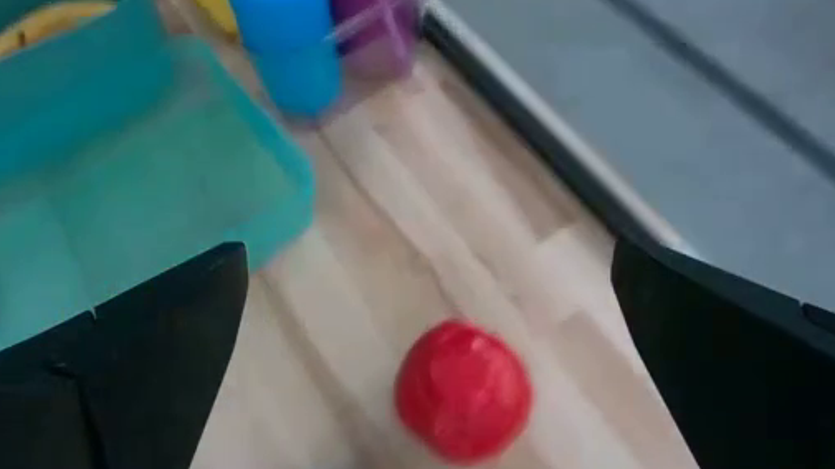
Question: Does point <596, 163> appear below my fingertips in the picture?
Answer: No.

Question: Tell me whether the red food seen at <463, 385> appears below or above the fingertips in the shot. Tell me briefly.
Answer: The red food seen at <463, 385> appears below the fingertips in the shot.

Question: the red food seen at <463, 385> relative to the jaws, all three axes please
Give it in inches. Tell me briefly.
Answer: Looks like 1.1 in to the right, 5.8 in down and 5.2 in forward.

